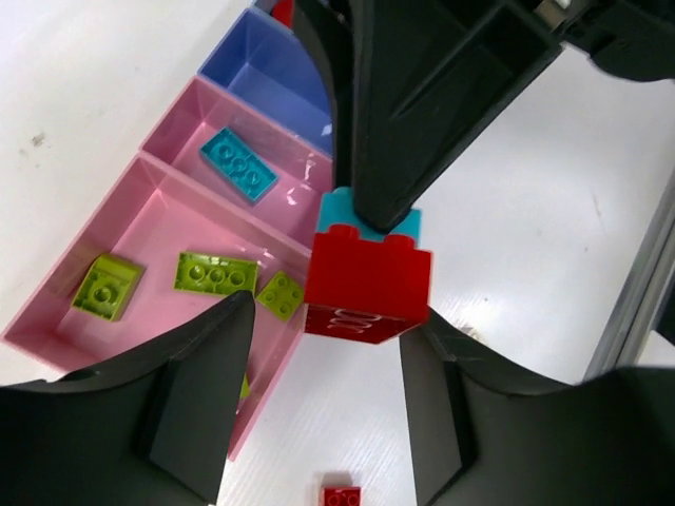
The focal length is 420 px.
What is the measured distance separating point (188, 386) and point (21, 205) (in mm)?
337

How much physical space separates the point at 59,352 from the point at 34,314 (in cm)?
3.2

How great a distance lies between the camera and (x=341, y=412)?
364 mm

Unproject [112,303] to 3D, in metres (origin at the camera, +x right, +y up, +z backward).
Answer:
(-0.174, -0.036, -0.317)

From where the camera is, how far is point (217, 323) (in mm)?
110

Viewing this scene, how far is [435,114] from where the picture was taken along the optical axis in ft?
0.423

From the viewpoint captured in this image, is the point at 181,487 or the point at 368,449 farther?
the point at 368,449

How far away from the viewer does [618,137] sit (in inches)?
19.45

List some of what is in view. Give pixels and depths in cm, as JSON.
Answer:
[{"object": "teal plate", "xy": [239, 163], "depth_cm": 36.2}, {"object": "narrow pink bin", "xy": [190, 127], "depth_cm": 35.4}, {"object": "blue bin", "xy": [264, 63], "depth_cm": 38.0}, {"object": "red brick", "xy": [367, 285], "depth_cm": 10.6}, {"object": "wide pink bin", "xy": [158, 227], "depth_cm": 35.0}]

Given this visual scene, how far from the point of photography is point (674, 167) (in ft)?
1.667

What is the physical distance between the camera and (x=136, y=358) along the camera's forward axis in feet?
0.280

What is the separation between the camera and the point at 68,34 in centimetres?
36.1

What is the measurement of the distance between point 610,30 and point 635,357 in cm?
38.2

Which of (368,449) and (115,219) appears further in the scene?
(368,449)

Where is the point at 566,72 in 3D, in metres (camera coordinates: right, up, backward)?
(0.274, 0.221, -0.490)

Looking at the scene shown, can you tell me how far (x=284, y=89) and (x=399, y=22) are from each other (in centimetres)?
29.0

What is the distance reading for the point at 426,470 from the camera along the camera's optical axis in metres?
0.098

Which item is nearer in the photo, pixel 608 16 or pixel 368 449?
pixel 608 16
